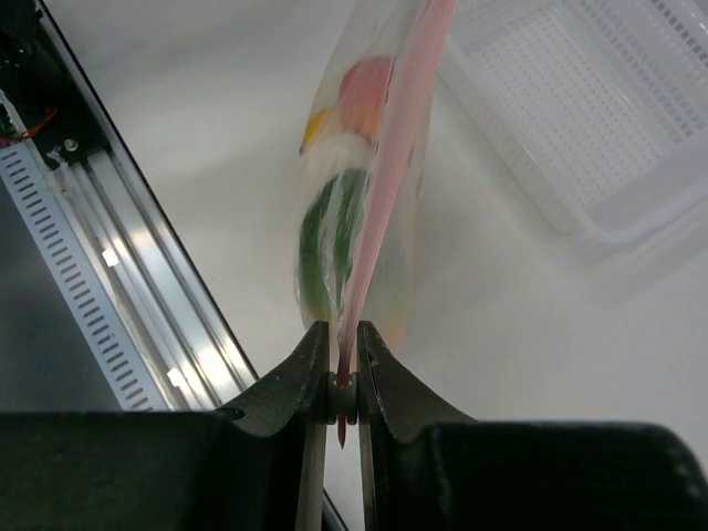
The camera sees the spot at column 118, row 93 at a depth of 51.1 cm.
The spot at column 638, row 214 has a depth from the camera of 52.0 cm.
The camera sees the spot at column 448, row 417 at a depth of 7.4 cm.
